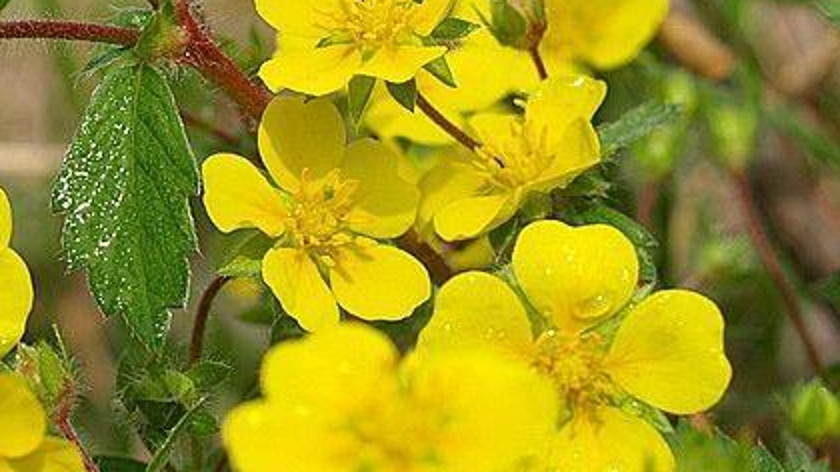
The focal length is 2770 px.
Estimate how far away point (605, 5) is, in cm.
21.7
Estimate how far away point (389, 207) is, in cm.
17.1
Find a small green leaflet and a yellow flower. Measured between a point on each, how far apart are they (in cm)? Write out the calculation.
Small green leaflet: pixel (131, 199), depth ≈ 16.8 cm
Yellow flower: pixel (383, 427), depth ≈ 14.5 cm
Difference in the image plane ≈ 1.8 cm
Depth difference = 16.8 - 14.5 = 2.3 cm
Total distance = √(difference in the image plane² + depth difference²) = √(1.8² + 2.3²) = 2.9 cm
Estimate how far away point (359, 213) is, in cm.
17.1
